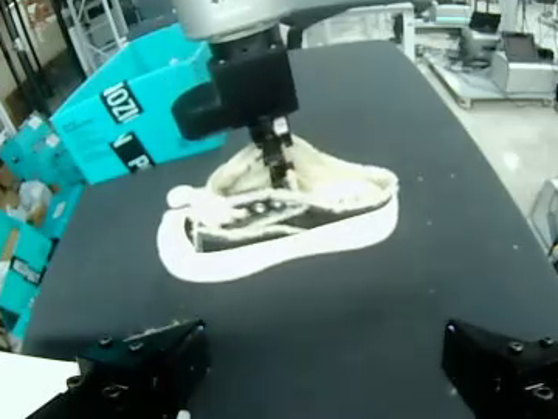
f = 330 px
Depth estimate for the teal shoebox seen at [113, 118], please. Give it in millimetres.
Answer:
463 millimetres
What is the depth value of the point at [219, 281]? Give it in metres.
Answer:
0.344 metres
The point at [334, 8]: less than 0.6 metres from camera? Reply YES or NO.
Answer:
NO
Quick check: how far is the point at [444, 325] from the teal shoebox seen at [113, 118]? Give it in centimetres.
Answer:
52.3 centimetres
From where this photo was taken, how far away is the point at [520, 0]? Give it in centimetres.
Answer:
142.9 centimetres
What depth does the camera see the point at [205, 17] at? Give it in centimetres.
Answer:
20.1 centimetres
